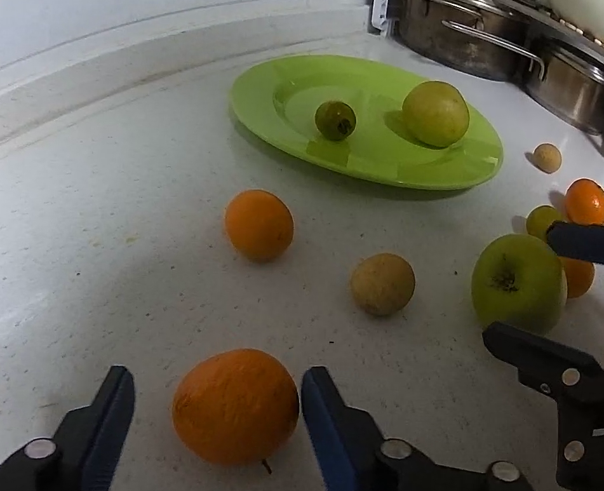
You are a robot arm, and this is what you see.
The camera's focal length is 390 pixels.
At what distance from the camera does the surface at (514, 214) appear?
Close to 25.4 centimetres.
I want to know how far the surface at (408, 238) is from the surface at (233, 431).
15.3 centimetres
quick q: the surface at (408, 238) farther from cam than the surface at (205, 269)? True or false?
true
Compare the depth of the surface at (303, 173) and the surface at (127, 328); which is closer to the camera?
Should be the surface at (127, 328).
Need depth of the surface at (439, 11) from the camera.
Roughly 43.3 centimetres.
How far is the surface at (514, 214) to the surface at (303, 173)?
I'd say 15.6 centimetres.
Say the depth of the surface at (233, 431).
It's roughly 10.3 centimetres from the lens.
